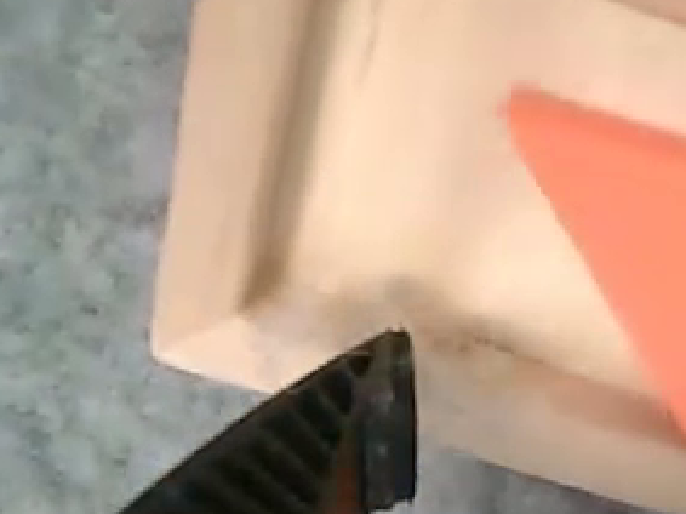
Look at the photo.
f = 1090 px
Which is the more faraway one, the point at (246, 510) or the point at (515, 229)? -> the point at (515, 229)
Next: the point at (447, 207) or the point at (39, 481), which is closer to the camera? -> the point at (447, 207)
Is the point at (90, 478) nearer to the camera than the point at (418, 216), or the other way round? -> the point at (418, 216)
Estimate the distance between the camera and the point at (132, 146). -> 12.9 cm
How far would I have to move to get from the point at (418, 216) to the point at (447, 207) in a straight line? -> 0.4 cm
